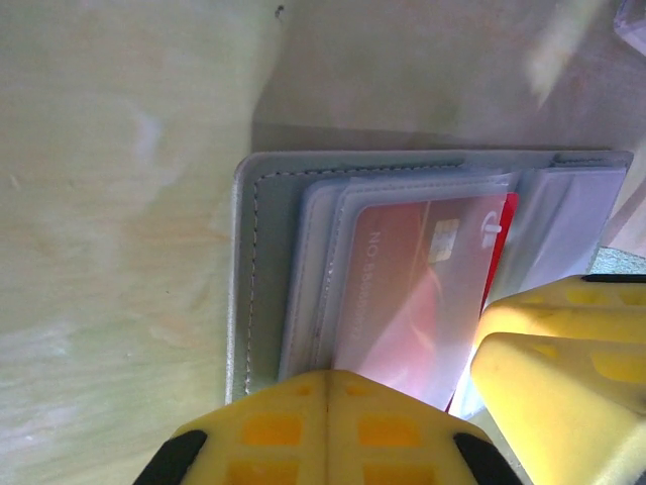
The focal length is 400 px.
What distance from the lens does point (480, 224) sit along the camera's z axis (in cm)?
10.0

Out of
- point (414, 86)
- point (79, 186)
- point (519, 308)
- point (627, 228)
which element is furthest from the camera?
point (627, 228)

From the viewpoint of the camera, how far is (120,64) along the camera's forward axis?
5.4cm

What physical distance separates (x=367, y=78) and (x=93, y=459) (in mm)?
91

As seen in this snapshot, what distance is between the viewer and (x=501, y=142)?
108mm

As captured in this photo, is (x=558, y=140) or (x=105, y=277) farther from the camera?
(x=558, y=140)

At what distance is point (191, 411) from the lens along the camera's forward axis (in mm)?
85

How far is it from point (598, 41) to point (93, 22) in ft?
0.429

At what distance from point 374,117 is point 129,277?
2.18 inches

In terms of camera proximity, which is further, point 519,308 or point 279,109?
point 519,308

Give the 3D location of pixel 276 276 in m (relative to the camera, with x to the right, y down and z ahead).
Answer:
(-0.009, 0.007, 0.078)

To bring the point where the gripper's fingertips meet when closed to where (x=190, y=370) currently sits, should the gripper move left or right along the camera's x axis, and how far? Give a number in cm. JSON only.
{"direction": "left", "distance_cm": 2.8}

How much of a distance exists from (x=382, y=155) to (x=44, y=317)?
0.223 feet

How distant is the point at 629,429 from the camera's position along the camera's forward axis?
71 millimetres

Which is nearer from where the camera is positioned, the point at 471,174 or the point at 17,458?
the point at 17,458

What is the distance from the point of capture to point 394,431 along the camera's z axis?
6.6cm

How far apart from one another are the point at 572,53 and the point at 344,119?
7.9 centimetres

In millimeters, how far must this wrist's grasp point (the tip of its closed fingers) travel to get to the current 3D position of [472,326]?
48

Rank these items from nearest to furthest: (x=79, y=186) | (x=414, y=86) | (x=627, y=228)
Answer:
(x=79, y=186) < (x=414, y=86) < (x=627, y=228)

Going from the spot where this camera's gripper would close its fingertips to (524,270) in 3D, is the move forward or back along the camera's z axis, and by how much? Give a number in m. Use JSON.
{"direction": "forward", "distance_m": 0.033}

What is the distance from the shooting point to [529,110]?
0.360ft

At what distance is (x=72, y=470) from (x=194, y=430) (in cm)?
3.1

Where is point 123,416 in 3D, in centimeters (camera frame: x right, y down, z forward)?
(-3.9, 3.4, 7.6)

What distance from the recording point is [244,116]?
66 millimetres

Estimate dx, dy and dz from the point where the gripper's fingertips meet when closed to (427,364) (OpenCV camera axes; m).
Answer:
(0.028, 0.005, 0.016)

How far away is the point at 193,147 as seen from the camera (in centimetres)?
6.4

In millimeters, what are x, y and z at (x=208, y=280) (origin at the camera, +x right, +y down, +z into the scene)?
(-22, 7, 75)
